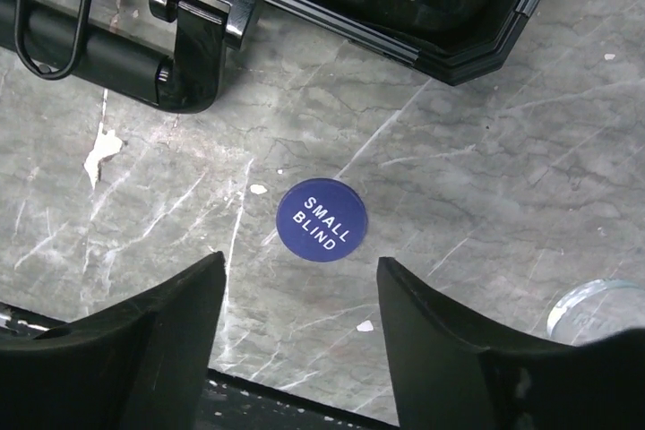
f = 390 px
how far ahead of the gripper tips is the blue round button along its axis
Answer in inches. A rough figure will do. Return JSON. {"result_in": 2}
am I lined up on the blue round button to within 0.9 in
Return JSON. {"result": false}
